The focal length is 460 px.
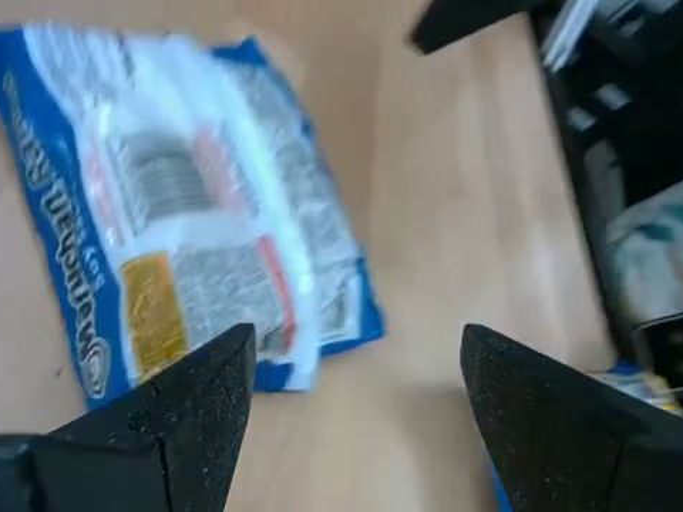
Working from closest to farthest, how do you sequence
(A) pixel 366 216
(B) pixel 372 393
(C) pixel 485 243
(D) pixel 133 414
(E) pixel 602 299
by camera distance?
(D) pixel 133 414
(B) pixel 372 393
(A) pixel 366 216
(C) pixel 485 243
(E) pixel 602 299

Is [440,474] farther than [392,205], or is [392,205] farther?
[392,205]

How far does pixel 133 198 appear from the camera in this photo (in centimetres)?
13.3

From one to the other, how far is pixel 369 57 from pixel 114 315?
0.241m

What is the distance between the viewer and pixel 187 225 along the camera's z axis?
5.44 inches

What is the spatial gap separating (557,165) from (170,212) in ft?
1.109

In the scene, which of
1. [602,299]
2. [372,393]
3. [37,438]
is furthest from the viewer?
[602,299]

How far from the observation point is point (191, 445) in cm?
6.6

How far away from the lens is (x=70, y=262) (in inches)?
5.14

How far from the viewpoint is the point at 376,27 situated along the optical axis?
1.053ft

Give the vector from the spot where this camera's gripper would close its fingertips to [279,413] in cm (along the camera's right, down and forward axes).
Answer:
(-2.6, 3.6, 5.2)

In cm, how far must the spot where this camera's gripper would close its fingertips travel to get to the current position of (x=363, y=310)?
8.1

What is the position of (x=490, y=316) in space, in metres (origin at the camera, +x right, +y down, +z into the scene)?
(0.079, 0.032, 0.250)

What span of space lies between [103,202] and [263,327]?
6.1 cm

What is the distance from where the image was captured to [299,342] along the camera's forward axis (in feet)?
0.512

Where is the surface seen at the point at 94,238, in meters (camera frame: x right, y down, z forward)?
(-0.071, -0.005, 0.127)

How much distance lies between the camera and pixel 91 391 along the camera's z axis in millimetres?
127

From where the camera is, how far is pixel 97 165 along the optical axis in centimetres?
13.2

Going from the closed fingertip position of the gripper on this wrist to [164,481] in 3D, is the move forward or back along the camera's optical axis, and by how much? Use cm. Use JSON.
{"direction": "back", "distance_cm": 5.2}

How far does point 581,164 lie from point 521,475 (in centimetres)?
37.3

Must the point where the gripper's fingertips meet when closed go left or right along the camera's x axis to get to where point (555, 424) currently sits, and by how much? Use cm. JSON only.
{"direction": "right", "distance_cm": 2.9}

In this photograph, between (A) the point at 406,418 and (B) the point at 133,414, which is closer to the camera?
(B) the point at 133,414

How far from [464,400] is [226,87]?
168mm

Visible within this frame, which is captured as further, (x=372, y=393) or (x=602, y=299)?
(x=602, y=299)

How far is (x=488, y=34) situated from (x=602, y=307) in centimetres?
26.5

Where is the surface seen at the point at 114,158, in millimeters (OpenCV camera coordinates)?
(-68, -29, 134)

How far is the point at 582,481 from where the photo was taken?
66mm
